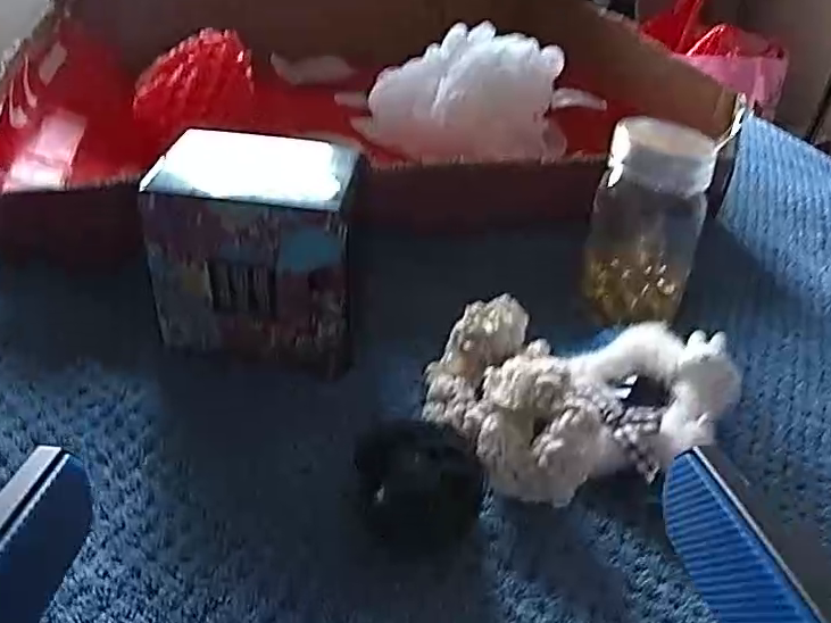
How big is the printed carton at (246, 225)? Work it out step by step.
Physical size ≈ 7.5 cm
Opposite edges: (237, 353), (253, 133)
Apparent size = √((253 − 237)² + (353 − 133)²) = 221 px
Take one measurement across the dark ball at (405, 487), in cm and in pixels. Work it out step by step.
Physical size ≈ 3.2 cm
Opposite edges: (358, 494), (483, 477)
Apparent size = √((483 − 358)² + (494 − 477)²) = 126 px
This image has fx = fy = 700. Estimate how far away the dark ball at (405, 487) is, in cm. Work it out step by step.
Distance from the camera = focal length × physical size / apparent size = 700 × 3.2 / 126 = 17.8 cm
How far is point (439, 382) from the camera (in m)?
0.220
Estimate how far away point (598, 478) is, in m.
0.197
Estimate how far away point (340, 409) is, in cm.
22.0
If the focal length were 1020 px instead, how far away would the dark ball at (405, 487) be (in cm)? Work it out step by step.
Distance from the camera = focal length × physical size / apparent size = 1020 × 3.2 / 126 = 25.9 cm
